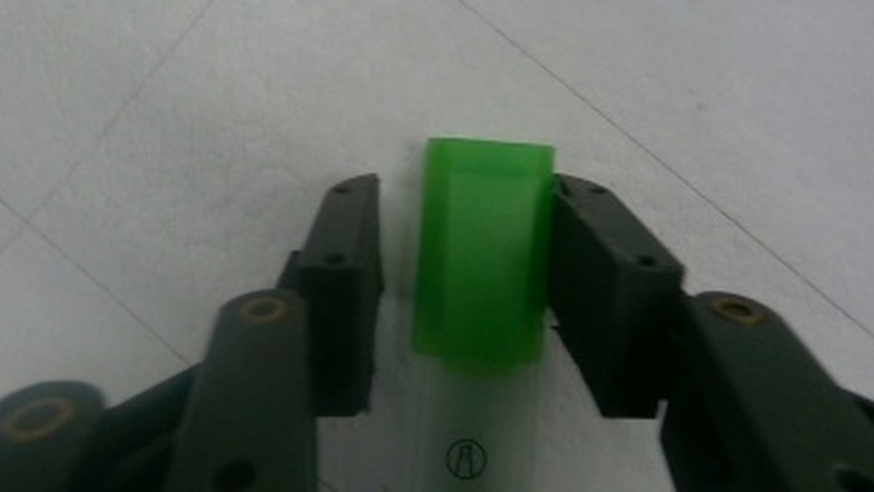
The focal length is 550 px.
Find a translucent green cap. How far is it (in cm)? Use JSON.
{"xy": [488, 179], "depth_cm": 8.6}
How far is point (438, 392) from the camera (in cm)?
11.3
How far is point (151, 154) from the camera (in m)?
0.12
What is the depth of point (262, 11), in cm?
11.5
